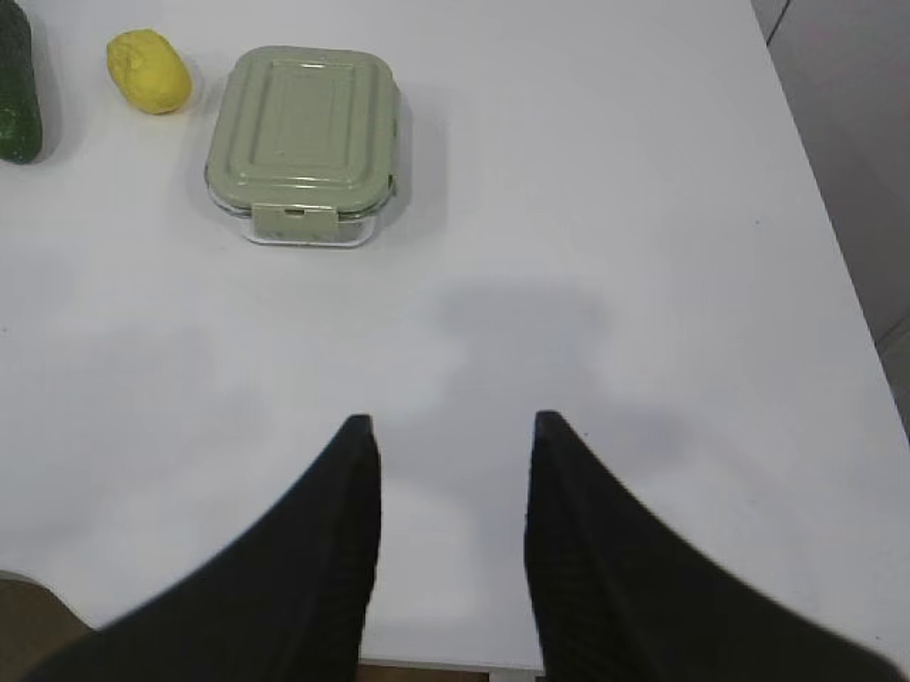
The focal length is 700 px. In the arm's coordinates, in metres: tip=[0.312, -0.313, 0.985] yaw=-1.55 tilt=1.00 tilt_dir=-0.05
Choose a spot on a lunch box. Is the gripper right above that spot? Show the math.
Lunch box: at (302, 139)
Where the gripper would land: (393, 647)
Offset right in the image: about -0.063 m
Offset up in the image: about 0.261 m
Image right, in the arm's axes = (cos(yaw), sin(yaw)) = (cos(-1.55), sin(-1.55)) = (0.021, -1.000)
Image up, in the arm's axes = (-sin(yaw), cos(yaw)) = (1.000, 0.021)
Move = offset right * image right + offset up * image up = -0.063 * (0.021, -1.000) + 0.261 * (1.000, 0.021) = (0.260, 0.068) m
Goal = tip + move = (0.312, -0.313) + (0.260, 0.068) = (0.572, -0.245) m
Length of the move = sqrt(0.260^2 + 0.068^2) = 0.269 m
Lined up (within 0.02 m)? 0.269 >= 0.02, so no
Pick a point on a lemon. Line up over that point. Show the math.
Lemon: at (150, 73)
Where the gripper would land: (393, 647)
Offset right in the image: about -0.169 m
Offset up in the image: about 0.341 m
Image right, in the arm's axes = (cos(yaw), sin(yaw)) = (cos(-1.55), sin(-1.55)) = (0.021, -1.000)
Image up, in the arm's axes = (-sin(yaw), cos(yaw)) = (1.000, 0.021)
Move = offset right * image right + offset up * image up = -0.169 * (0.021, -1.000) + 0.341 * (1.000, 0.021) = (0.337, 0.176) m
Goal = tip + move = (0.312, -0.313) + (0.337, 0.176) = (0.649, -0.137) m
Length of the move = sqrt(0.337^2 + 0.176^2) = 0.380 m
Lined up before the move (within 0.02 m)? 0.380 >= 0.02, so no
